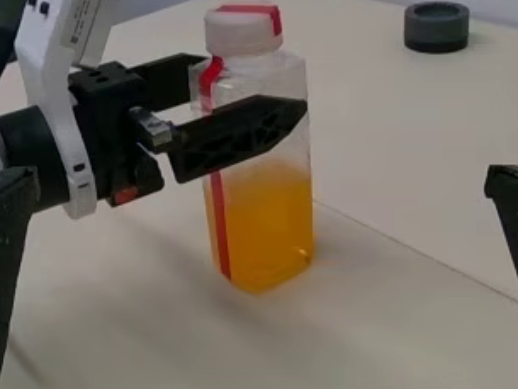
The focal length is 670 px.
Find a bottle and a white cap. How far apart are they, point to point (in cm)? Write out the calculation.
Bottle: pixel (259, 201), depth: about 35.7 cm
White cap: pixel (247, 29), depth: about 31.1 cm
Gap in the image plane: about 8.6 cm
Depth gap = 35.7 - 31.1 = 4.6 cm
Total distance = sqrt(gap in the image plane^2 + depth gap^2) = sqrt(8.6^2 + 4.6^2) = 9.8 cm
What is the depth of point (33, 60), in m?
0.29
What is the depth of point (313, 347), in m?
0.34
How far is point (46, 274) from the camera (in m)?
0.41
